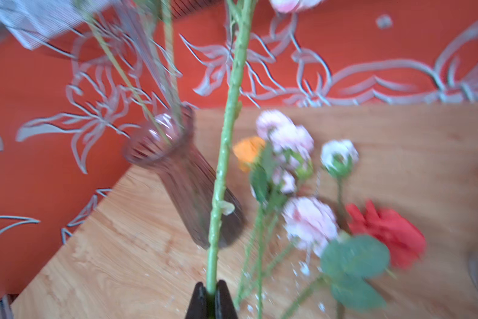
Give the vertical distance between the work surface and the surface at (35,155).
About 18.2 cm.

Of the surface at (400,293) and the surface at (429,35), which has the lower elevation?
The surface at (400,293).

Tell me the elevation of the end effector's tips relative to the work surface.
About 22.3 cm.

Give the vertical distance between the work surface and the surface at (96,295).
About 0.0 cm.

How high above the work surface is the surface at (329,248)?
About 3.2 cm.

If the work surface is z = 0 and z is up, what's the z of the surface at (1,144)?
About 24.2 cm.

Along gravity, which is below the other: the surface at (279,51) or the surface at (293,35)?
The surface at (279,51).

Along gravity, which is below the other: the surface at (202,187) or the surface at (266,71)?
The surface at (266,71).

